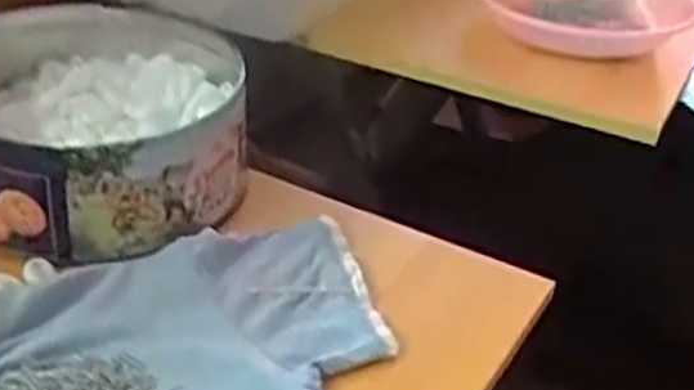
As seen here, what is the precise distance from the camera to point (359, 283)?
0.497 m

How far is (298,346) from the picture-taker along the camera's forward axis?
455mm

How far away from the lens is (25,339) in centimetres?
42.5

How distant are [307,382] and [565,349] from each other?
0.694 meters

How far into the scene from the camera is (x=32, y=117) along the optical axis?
56.1cm

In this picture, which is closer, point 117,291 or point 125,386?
point 125,386

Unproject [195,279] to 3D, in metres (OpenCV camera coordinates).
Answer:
(-0.078, 0.044, 0.483)

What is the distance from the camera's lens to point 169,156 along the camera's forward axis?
0.490m

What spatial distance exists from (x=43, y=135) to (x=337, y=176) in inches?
23.31

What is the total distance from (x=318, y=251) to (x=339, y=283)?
3.0 centimetres

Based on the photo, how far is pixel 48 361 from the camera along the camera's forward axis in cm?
41.9

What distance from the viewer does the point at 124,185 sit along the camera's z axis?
48.0 centimetres

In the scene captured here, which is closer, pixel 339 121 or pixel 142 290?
pixel 142 290

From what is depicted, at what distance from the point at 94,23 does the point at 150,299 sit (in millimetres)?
237

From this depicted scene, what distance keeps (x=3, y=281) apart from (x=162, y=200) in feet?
0.299

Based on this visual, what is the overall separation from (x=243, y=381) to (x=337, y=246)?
121mm

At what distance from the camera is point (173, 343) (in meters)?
0.447

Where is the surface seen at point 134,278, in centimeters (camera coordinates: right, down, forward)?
(-10.8, 4.3, 47.9)

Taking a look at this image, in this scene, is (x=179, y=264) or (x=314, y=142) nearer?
(x=179, y=264)

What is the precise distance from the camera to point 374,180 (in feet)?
3.456

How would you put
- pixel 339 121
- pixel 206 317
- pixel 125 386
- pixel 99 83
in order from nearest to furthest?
pixel 125 386
pixel 206 317
pixel 99 83
pixel 339 121

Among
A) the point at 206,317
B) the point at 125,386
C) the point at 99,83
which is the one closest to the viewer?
the point at 125,386

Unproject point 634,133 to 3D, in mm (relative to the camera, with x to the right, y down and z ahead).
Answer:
(207, -44, 699)
